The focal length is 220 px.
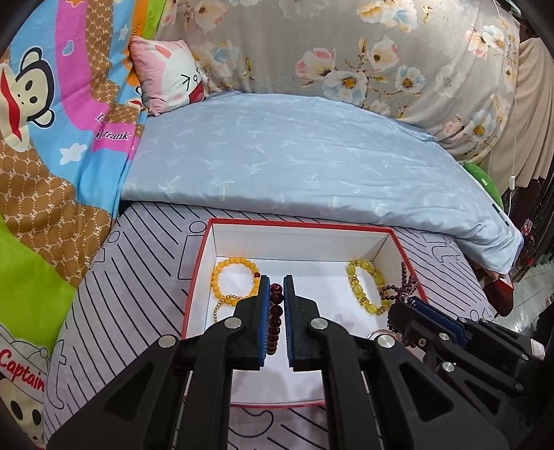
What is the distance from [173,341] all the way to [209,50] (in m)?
1.091

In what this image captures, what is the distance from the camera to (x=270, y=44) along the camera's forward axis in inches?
27.59

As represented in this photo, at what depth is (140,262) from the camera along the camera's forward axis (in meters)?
0.242

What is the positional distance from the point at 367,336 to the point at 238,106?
815 millimetres

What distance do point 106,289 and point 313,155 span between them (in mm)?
456

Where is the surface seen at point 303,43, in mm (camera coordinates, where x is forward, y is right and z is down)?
(690, 118, -791)

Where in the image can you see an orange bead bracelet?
[235,280]

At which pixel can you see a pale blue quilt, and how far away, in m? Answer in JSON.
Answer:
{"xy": [293, 162], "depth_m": 0.418}

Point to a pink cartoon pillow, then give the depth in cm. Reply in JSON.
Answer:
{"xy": [167, 74], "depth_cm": 56.6}

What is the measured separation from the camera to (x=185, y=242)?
281 mm

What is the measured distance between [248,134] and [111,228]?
38.0 centimetres

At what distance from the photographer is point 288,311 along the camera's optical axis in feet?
0.288

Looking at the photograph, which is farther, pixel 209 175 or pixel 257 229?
pixel 209 175

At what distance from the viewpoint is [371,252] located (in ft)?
0.914

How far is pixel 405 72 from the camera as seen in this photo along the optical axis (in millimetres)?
706

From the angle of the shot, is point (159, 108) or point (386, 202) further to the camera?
point (159, 108)

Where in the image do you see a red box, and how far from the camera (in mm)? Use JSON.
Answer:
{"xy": [197, 278], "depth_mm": 180}

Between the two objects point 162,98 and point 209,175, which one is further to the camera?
point 162,98

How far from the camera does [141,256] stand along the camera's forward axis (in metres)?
0.250

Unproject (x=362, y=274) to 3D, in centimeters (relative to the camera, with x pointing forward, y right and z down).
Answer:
(27.3, 11.5, 6.8)

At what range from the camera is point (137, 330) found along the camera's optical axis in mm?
177
